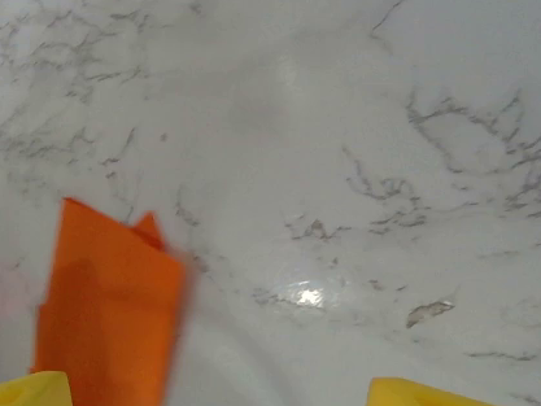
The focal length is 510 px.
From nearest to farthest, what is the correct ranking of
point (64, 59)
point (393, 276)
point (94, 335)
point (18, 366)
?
point (393, 276), point (94, 335), point (64, 59), point (18, 366)

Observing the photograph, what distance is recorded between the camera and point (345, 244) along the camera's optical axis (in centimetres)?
16.8

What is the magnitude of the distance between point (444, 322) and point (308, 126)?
7.5 cm

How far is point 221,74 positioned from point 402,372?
12.5 centimetres

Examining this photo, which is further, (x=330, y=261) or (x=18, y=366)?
(x=18, y=366)

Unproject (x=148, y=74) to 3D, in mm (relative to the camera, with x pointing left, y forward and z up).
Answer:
(55, 225, 58)

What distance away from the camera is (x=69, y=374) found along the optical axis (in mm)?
255

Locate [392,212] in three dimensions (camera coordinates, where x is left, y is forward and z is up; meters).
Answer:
(-0.037, 0.160, -0.003)

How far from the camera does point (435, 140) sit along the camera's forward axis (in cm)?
15.3

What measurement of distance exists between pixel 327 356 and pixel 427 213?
2.25 inches

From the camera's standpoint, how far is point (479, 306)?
0.145 m

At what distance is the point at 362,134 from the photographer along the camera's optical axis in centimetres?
16.6

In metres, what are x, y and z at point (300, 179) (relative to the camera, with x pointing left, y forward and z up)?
(-0.010, 0.178, 0.008)

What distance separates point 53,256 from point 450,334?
0.205m

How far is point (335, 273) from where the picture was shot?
6.69 inches

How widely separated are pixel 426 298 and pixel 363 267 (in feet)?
0.068

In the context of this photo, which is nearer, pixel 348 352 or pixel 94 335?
pixel 348 352

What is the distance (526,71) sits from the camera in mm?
140

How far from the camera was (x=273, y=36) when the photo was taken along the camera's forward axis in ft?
0.612

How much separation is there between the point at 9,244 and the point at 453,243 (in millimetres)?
256

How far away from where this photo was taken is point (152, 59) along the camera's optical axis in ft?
0.734

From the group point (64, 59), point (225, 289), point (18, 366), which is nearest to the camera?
point (225, 289)

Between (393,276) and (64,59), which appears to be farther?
(64,59)
